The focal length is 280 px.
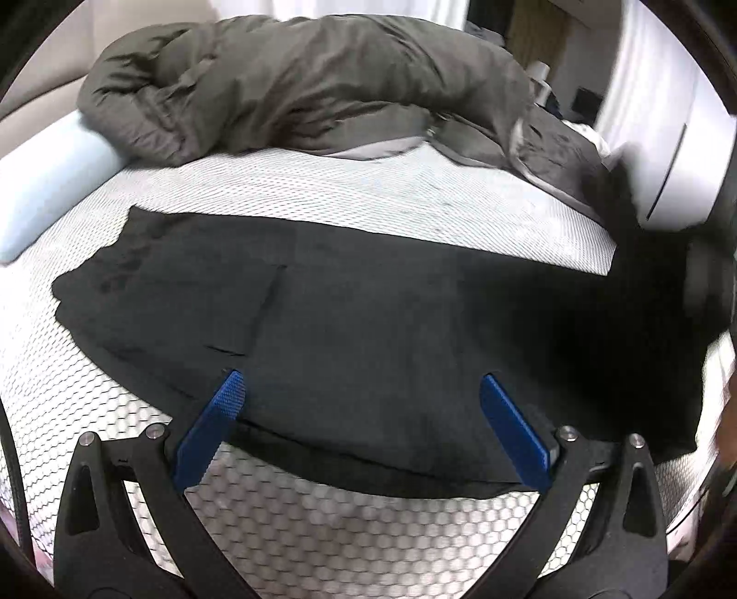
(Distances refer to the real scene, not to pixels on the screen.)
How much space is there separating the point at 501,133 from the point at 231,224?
0.752 meters

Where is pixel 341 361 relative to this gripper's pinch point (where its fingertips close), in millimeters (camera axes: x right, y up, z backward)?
(-15, -18, -95)

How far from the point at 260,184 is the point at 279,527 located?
483mm

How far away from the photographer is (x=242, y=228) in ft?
1.016

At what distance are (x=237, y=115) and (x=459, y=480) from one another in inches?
24.86

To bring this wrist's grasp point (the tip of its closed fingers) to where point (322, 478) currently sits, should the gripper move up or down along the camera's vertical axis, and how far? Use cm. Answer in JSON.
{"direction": "down", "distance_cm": 8.8}

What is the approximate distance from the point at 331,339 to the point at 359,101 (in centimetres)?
53.7

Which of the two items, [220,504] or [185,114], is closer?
[220,504]

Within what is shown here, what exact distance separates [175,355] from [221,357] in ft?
0.143

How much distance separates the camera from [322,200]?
42.7 centimetres

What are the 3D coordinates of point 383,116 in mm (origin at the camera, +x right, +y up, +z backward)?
(54, 421, -566)

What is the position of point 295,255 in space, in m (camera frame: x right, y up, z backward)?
(-0.070, 0.045, -0.298)

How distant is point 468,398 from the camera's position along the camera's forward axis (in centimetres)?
20.7

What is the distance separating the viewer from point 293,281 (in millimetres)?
276

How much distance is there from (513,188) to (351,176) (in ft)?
1.378

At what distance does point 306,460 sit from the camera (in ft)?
0.551

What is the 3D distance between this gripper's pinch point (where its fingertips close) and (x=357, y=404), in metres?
0.082

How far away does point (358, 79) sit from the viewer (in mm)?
478

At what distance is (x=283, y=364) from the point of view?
215 millimetres

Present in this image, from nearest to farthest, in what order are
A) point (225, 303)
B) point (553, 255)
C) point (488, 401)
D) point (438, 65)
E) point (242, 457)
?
point (488, 401), point (242, 457), point (225, 303), point (553, 255), point (438, 65)

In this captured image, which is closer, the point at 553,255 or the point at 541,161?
the point at 553,255

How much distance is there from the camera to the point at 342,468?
168 mm

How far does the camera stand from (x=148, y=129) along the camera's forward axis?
16.08 inches

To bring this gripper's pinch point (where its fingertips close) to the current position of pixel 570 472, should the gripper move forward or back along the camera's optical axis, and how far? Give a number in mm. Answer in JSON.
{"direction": "back", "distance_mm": 79}

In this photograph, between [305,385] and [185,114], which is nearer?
[305,385]

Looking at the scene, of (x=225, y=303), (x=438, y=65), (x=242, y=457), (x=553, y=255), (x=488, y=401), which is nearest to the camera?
(x=488, y=401)

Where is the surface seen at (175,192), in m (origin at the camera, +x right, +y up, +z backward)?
(-0.333, 0.189, -0.409)
